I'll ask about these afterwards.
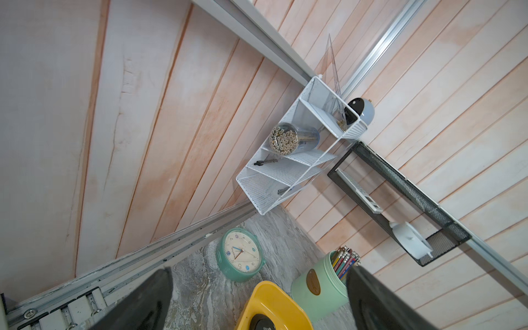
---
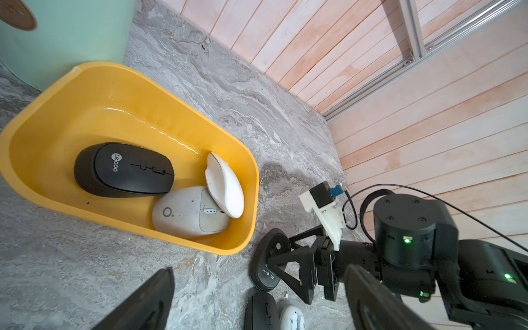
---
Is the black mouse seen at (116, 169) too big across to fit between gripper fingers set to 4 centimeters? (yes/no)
Yes.
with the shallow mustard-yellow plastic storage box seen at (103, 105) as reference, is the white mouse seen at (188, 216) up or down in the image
Down.
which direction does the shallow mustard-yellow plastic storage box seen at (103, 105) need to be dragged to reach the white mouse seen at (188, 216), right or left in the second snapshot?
Right.
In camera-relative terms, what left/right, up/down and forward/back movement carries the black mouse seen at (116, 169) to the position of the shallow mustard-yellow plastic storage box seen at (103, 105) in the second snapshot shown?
Left by 4.6 centimeters; up by 7.7 centimeters; forward by 3.8 centimeters.
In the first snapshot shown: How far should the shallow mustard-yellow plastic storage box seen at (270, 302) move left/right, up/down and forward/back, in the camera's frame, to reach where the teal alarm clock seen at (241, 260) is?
Left by 7.2 centimeters; up by 8.0 centimeters; forward by 2.3 centimeters.
